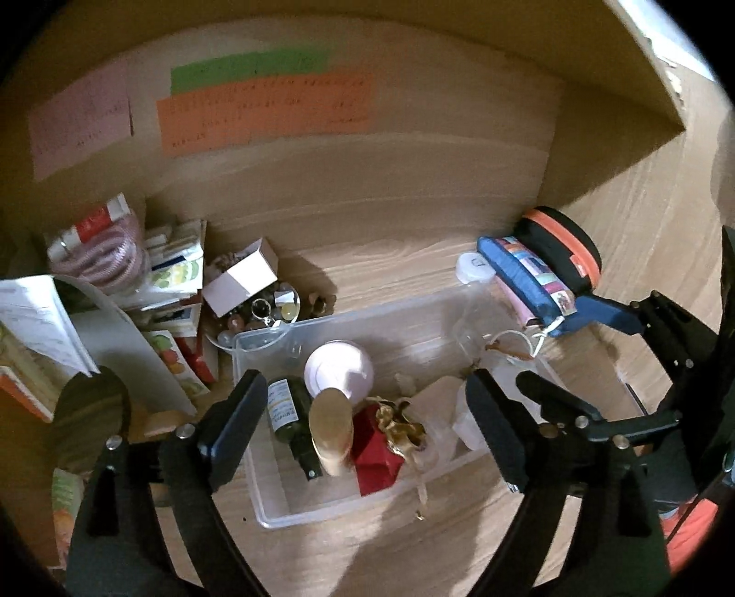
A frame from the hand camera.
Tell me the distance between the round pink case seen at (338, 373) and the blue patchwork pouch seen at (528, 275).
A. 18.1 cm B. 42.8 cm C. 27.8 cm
C
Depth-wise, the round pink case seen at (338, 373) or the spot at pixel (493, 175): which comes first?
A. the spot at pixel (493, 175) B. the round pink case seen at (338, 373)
B
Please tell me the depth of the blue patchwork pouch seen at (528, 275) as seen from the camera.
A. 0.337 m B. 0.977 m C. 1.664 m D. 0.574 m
A
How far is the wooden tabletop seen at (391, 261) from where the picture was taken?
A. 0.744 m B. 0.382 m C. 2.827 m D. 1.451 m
B
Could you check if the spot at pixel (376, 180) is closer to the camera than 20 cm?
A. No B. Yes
A
